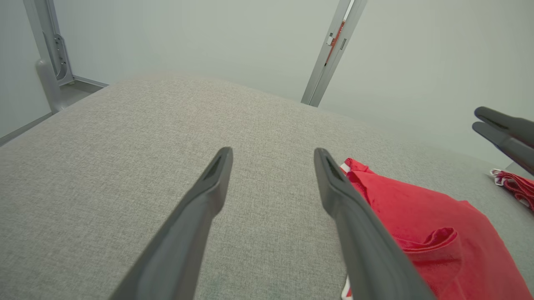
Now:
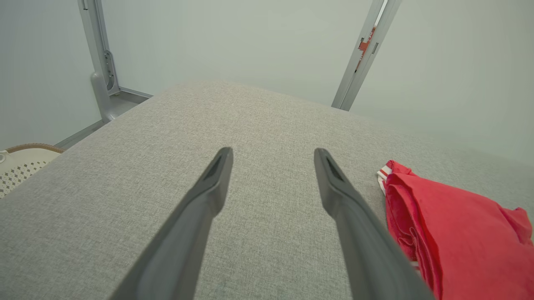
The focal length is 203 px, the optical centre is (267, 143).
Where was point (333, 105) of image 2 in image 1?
[303, 98]
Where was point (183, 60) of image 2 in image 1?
[145, 47]
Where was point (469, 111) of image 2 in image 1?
[428, 107]
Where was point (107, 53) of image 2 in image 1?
[57, 38]
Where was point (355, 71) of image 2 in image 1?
[324, 65]
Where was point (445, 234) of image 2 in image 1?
[395, 233]
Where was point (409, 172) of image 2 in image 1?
[366, 169]
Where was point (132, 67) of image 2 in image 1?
[88, 53]
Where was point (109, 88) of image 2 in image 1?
[61, 77]
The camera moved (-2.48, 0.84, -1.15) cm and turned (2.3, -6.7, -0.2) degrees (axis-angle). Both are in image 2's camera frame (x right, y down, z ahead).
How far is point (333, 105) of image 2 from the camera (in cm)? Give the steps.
In image 1: (303, 98)
Lens distortion: small
Without the rotation = (303, 98) rotated by (-2.3, 6.7, 0.2) degrees = (328, 106)
Parallax in x = 328 − 333 = -5 px, too small to triangulate
Estimated depth ≈ 79.5 cm
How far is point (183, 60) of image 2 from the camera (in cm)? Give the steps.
In image 1: (145, 47)
Lens distortion: small
Without the rotation = (145, 47) rotated by (-2.3, 6.7, 0.2) degrees = (177, 62)
Parallax in x = 177 − 183 = -6 px, too small to triangulate
Estimated depth ≈ 82.0 cm
